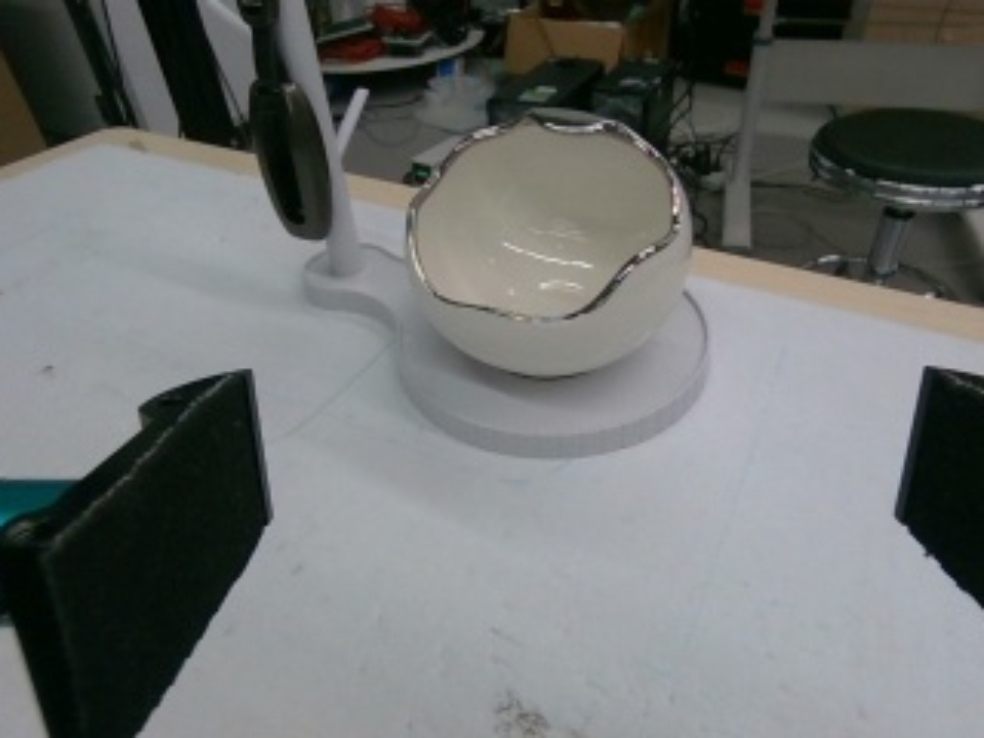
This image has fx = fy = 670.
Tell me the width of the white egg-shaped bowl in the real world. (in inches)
5.0
